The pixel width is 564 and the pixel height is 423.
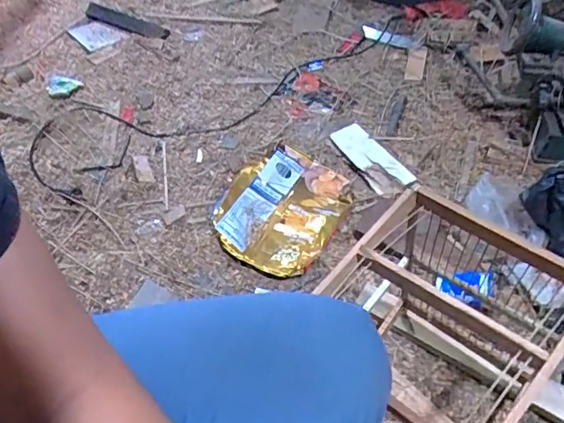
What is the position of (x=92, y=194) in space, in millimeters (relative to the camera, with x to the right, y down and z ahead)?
(-382, -35, 1008)

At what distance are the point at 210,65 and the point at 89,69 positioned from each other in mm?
299

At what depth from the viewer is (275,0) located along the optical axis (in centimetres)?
145.8

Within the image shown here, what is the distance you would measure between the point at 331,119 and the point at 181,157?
35.8 centimetres

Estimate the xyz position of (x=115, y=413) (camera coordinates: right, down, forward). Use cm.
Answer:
(-9.5, 11.5, 28.4)

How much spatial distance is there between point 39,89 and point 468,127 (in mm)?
1009

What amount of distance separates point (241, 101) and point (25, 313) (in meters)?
0.98

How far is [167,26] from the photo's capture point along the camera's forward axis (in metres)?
1.38

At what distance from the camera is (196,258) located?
3.028 ft

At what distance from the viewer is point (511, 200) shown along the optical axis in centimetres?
91.3

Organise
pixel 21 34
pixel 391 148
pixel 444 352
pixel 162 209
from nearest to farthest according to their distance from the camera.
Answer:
pixel 444 352, pixel 162 209, pixel 391 148, pixel 21 34

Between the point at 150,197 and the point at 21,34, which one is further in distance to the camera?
the point at 21,34

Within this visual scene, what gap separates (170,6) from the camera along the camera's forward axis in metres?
1.41

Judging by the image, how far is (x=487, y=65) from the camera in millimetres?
1357

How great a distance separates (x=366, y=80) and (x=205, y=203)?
1.973ft

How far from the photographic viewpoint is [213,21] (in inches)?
55.29

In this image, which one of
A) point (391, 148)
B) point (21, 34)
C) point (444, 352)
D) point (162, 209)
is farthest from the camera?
point (21, 34)

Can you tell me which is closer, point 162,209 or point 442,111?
point 162,209

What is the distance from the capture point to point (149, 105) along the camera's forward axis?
1.19 metres

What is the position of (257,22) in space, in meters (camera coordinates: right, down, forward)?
(-0.069, -0.520, 1.375)

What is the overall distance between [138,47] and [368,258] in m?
1.04

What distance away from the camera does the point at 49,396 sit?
0.852 feet

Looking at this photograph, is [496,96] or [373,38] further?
[373,38]
